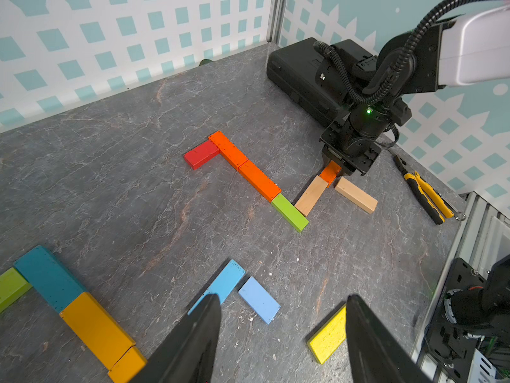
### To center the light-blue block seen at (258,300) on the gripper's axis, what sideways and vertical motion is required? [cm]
Left 3.2 cm, down 19.0 cm

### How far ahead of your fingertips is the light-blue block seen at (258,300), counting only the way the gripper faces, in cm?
14.3 cm

